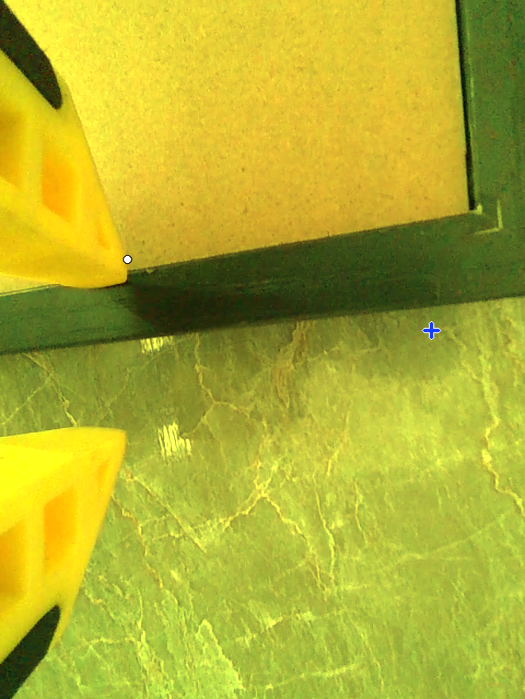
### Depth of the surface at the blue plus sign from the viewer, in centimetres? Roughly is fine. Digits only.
9

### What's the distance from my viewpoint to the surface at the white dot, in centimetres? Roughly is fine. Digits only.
10

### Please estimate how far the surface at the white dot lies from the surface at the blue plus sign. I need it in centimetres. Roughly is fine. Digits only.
7

